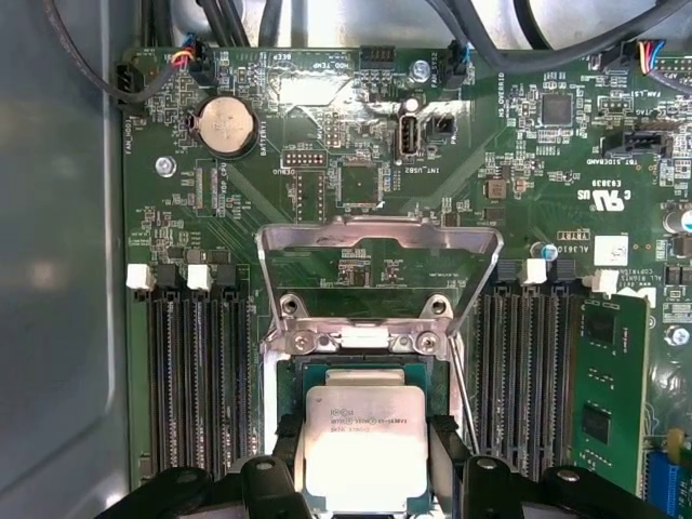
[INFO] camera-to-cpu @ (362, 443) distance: 15.0 centimeters
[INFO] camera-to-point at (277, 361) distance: 16.2 centimeters
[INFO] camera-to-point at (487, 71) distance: 15.9 centimeters
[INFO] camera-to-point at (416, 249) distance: 16.4 centimeters
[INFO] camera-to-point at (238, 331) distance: 16.1 centimeters
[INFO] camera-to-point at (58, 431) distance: 12.8 centimeters
